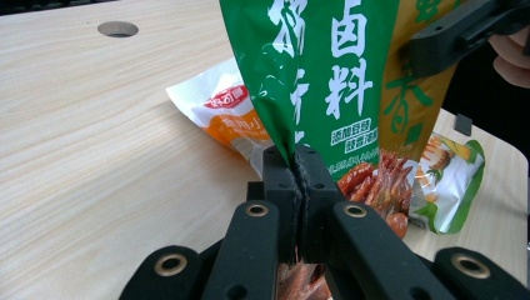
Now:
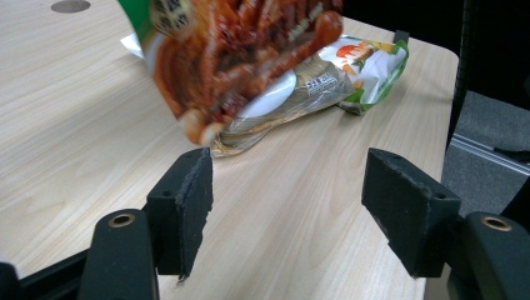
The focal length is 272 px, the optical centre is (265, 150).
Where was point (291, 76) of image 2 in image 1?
hidden
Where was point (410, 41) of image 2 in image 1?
[474, 130]
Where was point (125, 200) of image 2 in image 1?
out of view
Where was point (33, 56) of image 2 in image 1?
[67, 88]
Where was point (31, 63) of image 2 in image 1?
[64, 96]
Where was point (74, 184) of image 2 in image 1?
[83, 286]
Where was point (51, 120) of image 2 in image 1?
[72, 181]
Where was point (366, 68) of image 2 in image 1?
[444, 181]
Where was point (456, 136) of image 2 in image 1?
hidden
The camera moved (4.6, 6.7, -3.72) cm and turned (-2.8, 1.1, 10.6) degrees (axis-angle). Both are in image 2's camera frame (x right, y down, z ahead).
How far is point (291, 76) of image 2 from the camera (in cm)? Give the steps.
Same point in image 1: hidden, so can't triangulate
Depth ≈ 24.5 cm
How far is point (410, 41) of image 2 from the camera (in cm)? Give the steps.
Same point in image 1: (474, 130)
Lens distortion: small
Corrected for the turn = (474, 130) rotated by (2.8, -1.1, -10.6) degrees = (459, 80)
Disparity in x = 459 - 410 = 49 px
Pixels from centre = 459 - 265 = 194 px
Depth = (focal length × move right - pixels from centre × move ahead) / disparity = (272 × 4.6 - 194 × (-3.72)) / 49 = (1251.2 - (-721.68)) / 49 = 1972.88 / 49 = 40.3 cm
